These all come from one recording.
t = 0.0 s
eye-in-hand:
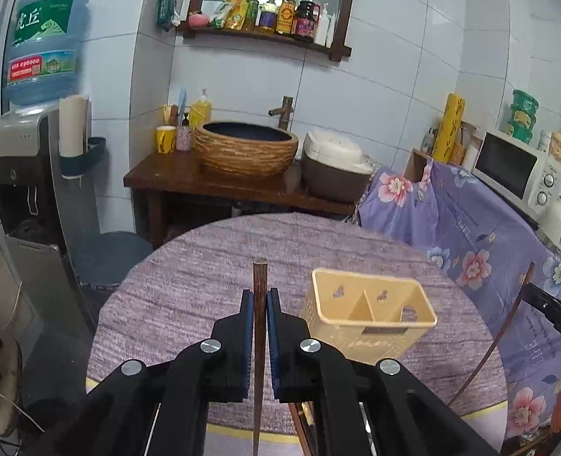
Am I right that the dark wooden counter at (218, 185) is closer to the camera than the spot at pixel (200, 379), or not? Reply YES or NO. NO
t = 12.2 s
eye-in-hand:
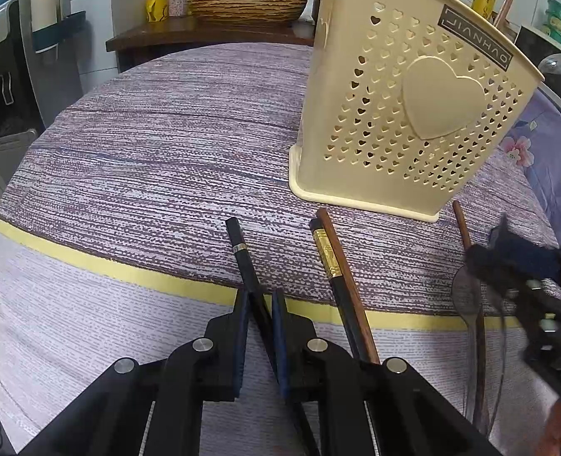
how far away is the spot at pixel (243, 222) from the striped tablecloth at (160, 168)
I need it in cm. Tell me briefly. Close to 7.8 cm.
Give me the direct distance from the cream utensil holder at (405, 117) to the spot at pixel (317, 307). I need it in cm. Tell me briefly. It comes to 11.5 cm.
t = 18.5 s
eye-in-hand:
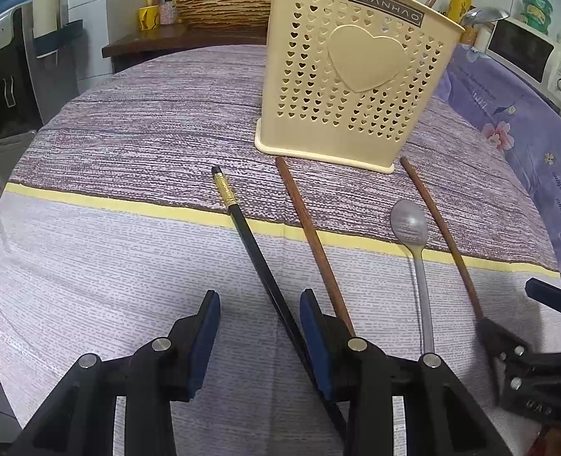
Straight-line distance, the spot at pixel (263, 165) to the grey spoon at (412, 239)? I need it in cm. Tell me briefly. They're about 12.8 cm apart.
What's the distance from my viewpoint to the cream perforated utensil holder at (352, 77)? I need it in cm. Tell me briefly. Close to 15.2 cm.
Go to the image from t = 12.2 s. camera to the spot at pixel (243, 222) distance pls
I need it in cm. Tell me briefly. Estimated at 15.8 cm.
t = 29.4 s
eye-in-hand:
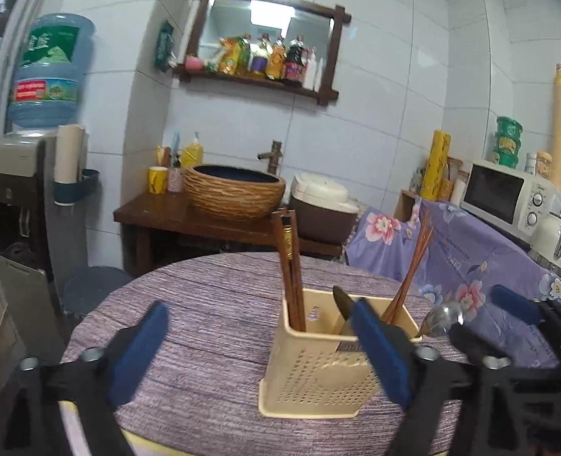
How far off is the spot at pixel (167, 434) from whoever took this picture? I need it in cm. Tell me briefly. Close to 18.9 cm.
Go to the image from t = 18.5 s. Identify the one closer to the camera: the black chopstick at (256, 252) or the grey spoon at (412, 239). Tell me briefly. The black chopstick, it seems.
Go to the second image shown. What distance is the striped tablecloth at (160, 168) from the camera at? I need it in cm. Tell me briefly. Maybe 17.0 cm.
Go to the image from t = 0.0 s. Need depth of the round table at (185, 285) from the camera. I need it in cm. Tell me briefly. Roughly 40.4 cm.
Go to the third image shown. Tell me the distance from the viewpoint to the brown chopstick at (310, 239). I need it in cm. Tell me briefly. About 15.9 cm from the camera.
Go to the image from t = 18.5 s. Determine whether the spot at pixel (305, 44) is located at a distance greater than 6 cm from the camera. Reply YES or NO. YES
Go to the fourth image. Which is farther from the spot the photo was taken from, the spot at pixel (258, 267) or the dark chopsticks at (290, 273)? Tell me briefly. Probably the spot at pixel (258, 267).
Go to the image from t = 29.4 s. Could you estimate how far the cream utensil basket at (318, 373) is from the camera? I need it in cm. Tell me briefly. I'd estimate 21.5 cm.
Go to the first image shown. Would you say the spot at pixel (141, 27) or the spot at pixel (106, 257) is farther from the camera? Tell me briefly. I'd go with the spot at pixel (106, 257).
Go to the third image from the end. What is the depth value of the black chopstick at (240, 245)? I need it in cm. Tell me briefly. About 14.5 cm.
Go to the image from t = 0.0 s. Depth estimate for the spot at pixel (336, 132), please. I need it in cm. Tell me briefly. Roughly 117.8 cm from the viewpoint.
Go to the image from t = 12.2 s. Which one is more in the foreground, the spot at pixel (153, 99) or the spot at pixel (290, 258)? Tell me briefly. The spot at pixel (290, 258) is nearer the lens.
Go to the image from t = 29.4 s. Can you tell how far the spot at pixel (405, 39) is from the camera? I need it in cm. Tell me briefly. Close to 102.2 cm.
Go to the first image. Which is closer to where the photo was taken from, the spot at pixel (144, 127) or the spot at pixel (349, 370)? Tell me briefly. The closer one is the spot at pixel (349, 370).
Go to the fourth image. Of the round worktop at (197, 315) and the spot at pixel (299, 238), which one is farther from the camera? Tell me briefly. My answer is the spot at pixel (299, 238).
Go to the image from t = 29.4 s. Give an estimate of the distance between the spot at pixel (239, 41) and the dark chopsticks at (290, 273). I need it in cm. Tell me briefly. Straight line: 111.2 cm.
